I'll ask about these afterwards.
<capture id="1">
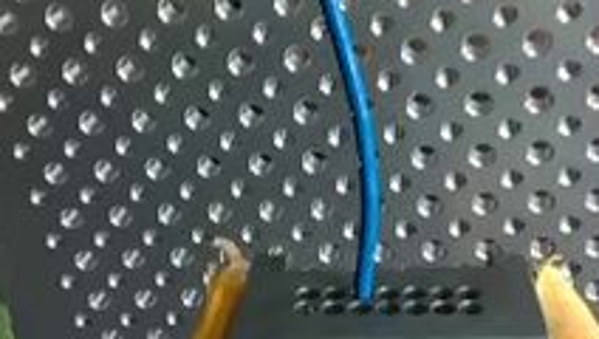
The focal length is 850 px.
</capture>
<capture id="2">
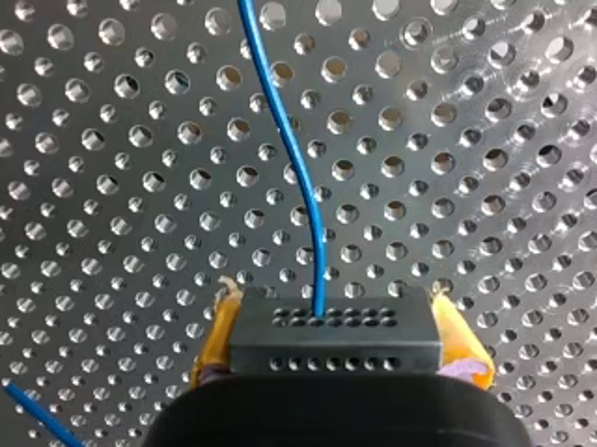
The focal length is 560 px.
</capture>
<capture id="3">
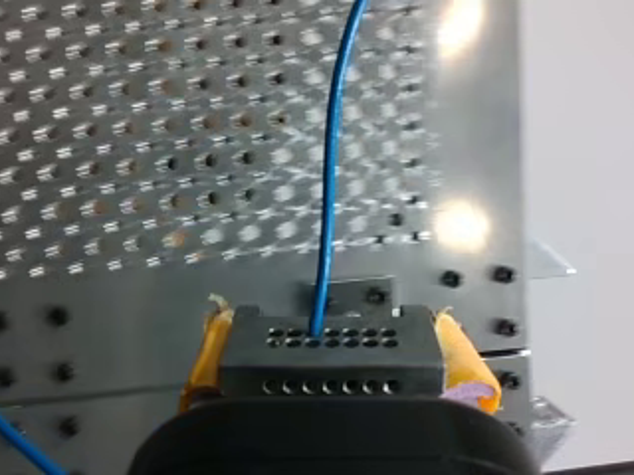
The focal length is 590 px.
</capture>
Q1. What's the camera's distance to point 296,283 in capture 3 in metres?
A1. 0.325

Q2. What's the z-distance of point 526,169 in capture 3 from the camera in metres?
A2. 0.334

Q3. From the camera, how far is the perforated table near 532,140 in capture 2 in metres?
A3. 0.215

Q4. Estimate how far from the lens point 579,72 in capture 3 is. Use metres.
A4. 0.332

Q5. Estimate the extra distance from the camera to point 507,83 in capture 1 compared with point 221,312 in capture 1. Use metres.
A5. 0.158

